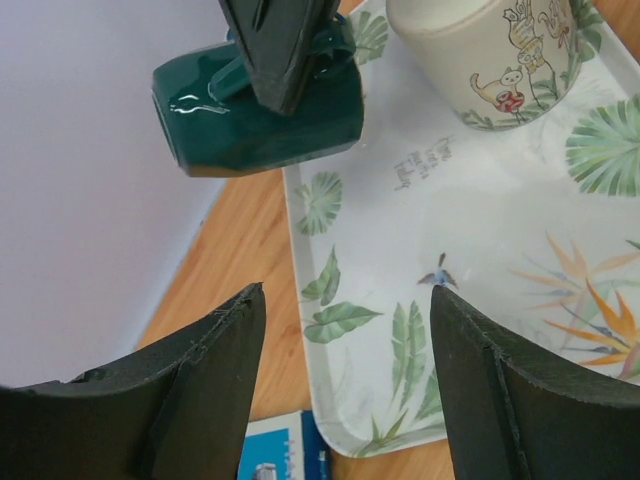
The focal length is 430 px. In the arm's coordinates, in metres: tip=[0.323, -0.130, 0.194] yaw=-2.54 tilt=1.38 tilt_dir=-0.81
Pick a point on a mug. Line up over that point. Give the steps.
Mug: at (494, 47)
Spot straight below the gripper: (522, 364)
Error right in the image ≈ 0.041 m, ignoring height (the point only appears left of the landing spot because of the viewpoint)
Error up in the image ≈ 0.171 m
Image right, in the arm's axes = (cos(yaw), sin(yaw)) = (cos(-2.54), sin(-2.54)) = (-0.824, -0.566)
Image up, in the arm's axes = (-sin(yaw), cos(yaw)) = (0.566, -0.824)
Move = error right × image right + error up × image up = 0.041 × (-0.824, -0.566) + 0.171 × (0.566, -0.824) = (0.063, -0.164) m
New position = tip + move = (0.323, -0.130) + (0.063, -0.164) = (0.386, -0.294) m
Length of the move = √(0.063² + (-0.164)²) = 0.176 m
Already lined up (within 0.02 m)? 0.176 ≥ 0.02, so no
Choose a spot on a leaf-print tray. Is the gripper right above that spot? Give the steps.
Leaf-print tray: at (574, 217)
Spot straight below the gripper: (522, 364)
Error right in the image ≈ 0.049 m
Error up in the image ≈ 0.089 m
Image right, in the arm's axes = (cos(yaw), sin(yaw)) = (cos(-2.54), sin(-2.54)) = (-0.824, -0.566)
Image up, in the arm's axes = (-sin(yaw), cos(yaw)) = (0.566, -0.824)
Move = error right × image right + error up × image up = 0.049 × (-0.824, -0.566) + 0.089 × (0.566, -0.824) = (0.010, -0.101) m
New position = tip + move = (0.323, -0.130) + (0.010, -0.101) = (0.333, -0.231) m
Length of the move = √(0.010² + (-0.101)²) = 0.101 m
Lined up (within 0.02 m)? 0.101 ≥ 0.02, so no
